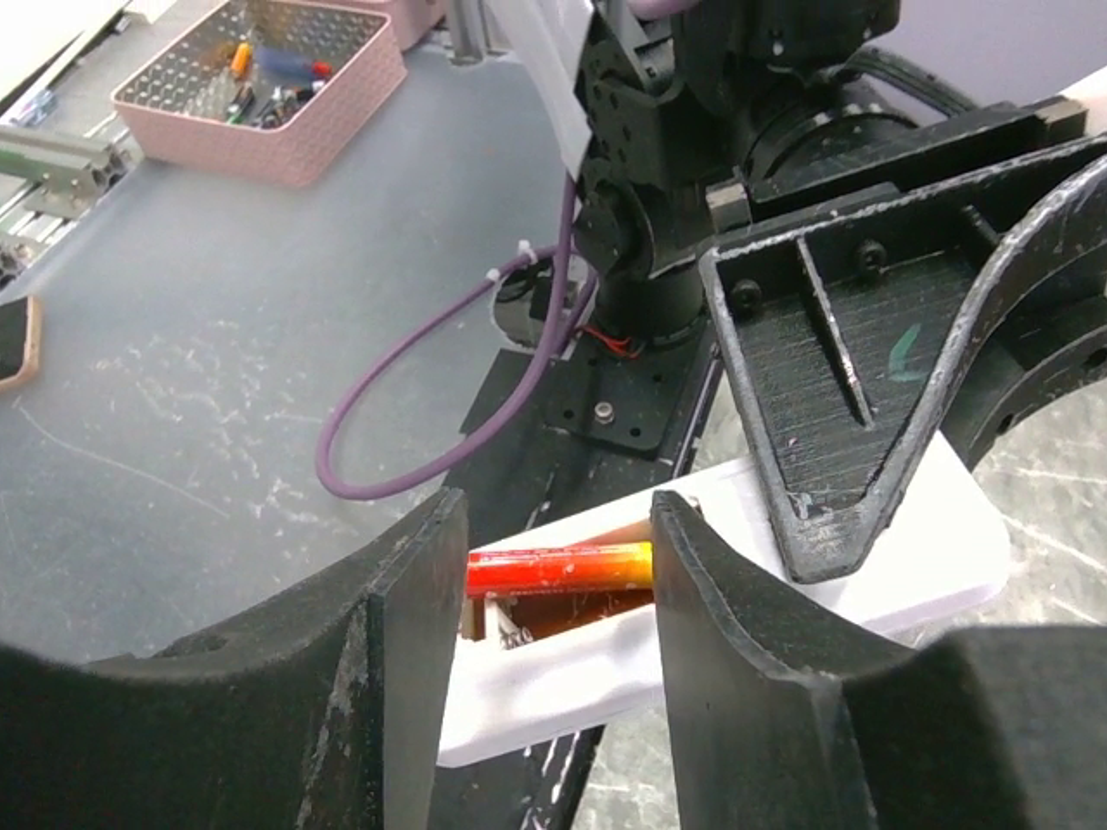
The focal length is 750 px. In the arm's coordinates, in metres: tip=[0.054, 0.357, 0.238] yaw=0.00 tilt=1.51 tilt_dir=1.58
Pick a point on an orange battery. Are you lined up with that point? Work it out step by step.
Orange battery: pixel (583, 569)
Spot straight below the gripper: (564, 551)
Error right in the picture ≈ 0.004 m
Error up in the picture ≈ -0.004 m
Picture right, in the arm's axes = (cos(yaw), sin(yaw)) = (cos(0.00), sin(0.00)) = (1.000, 0.000)
Picture up, in the arm's axes = (-sin(yaw), cos(yaw)) = (0.000, 1.000)
Move = error right × picture right + error up × picture up = 0.004 × (1.000, 0.000) + (-0.004) × (0.000, 1.000) = (0.004, -0.004) m
Goal = tip + move = (0.054, 0.357) + (0.004, -0.004) = (0.058, 0.353) m
Length of the move = √(0.004² + (-0.004)²) = 0.006 m
Lined up (within 0.02 m)? 0.006 < 0.02, so yes
